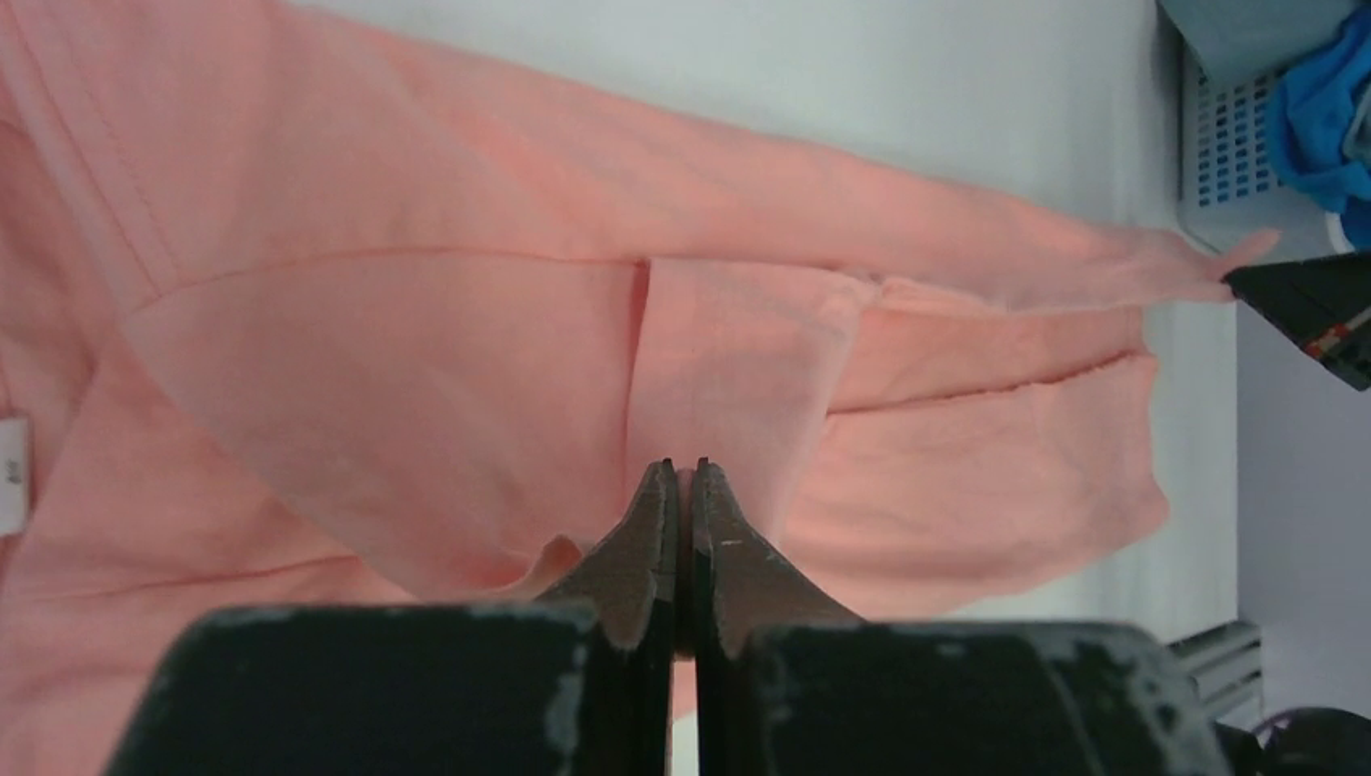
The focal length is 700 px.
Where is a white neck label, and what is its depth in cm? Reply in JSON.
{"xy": [8, 472], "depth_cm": 15.5}
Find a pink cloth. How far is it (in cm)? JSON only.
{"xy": [487, 372], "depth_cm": 21.4}
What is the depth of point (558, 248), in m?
0.231
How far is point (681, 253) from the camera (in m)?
0.259
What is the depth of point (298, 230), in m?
0.182
